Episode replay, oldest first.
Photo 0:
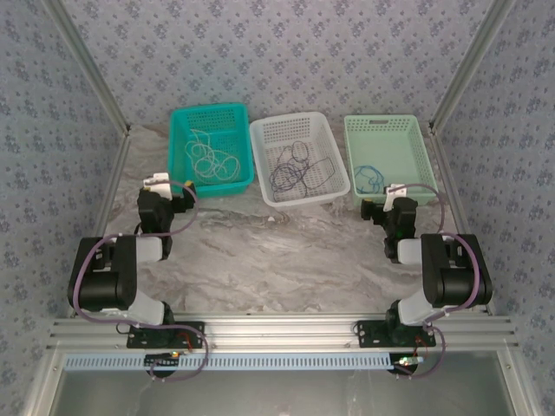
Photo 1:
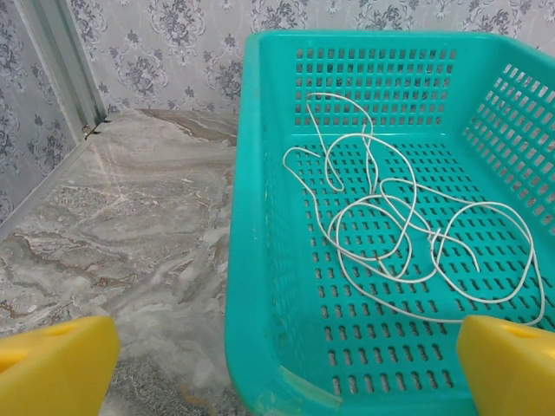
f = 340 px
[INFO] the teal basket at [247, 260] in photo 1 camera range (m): 0.122
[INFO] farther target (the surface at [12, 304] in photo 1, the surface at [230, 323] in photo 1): surface at [12, 304] in photo 1
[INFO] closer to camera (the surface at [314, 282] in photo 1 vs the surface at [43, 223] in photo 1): surface at [314, 282] in photo 1
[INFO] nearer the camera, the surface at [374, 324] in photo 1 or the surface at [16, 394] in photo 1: surface at [16, 394] in photo 1
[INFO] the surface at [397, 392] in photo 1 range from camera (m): 0.182
